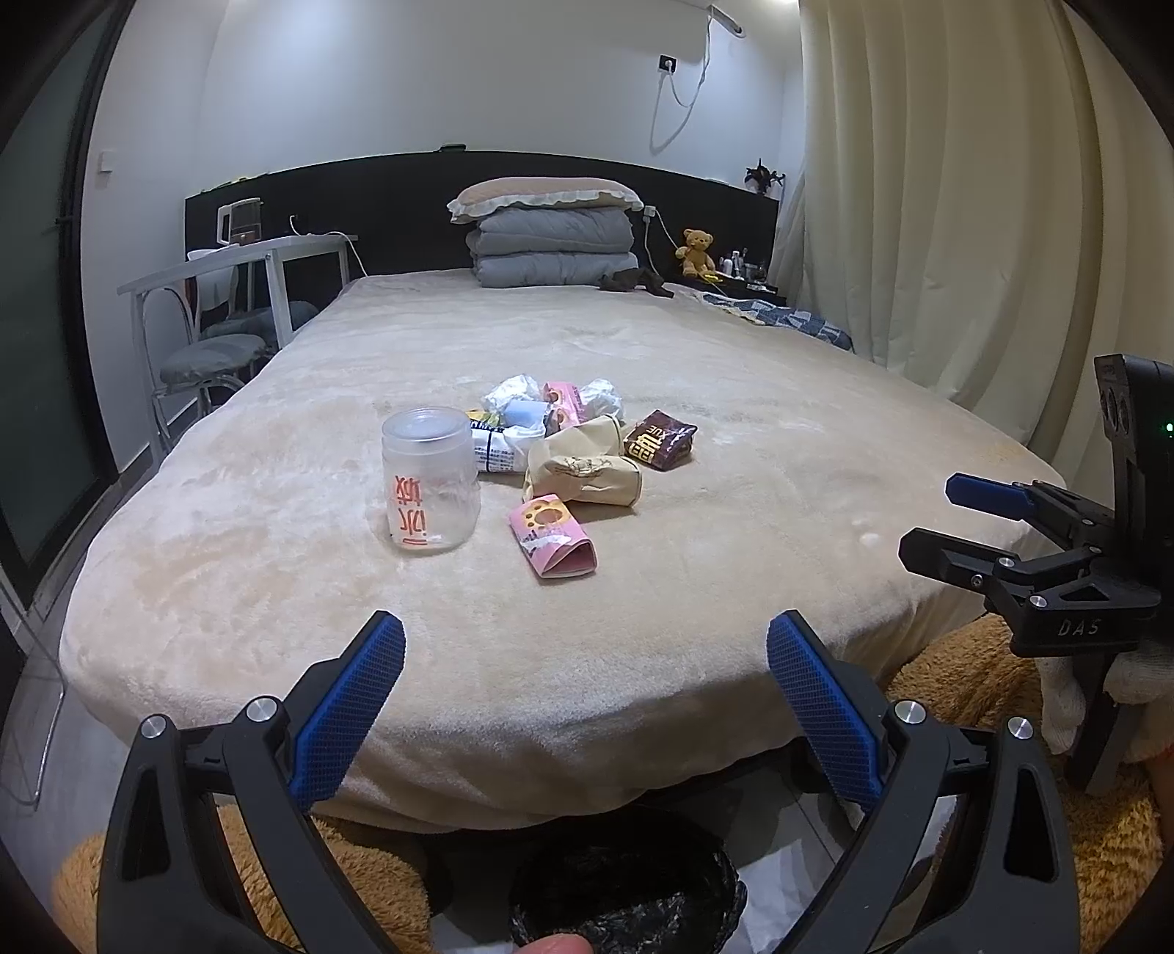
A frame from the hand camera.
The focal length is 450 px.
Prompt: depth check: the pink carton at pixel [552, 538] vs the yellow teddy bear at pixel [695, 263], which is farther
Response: the yellow teddy bear

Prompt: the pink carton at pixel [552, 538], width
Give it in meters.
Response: 0.038 m

